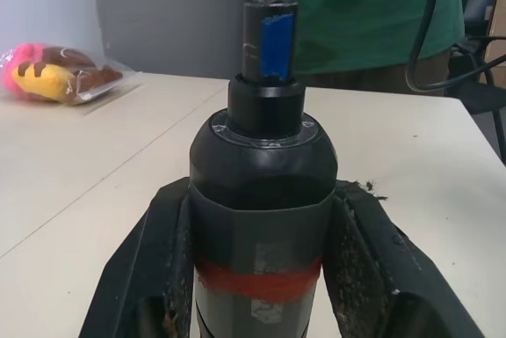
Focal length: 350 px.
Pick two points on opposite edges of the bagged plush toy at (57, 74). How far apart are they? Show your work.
Real span ~ 21.5 cm
Edges: (2, 67), (119, 82)
Apparent span = sqrt((119 - 2)**2 + (82 - 67)**2) = 118 px
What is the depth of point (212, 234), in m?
0.08
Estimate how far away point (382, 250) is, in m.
0.06
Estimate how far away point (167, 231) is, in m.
0.07
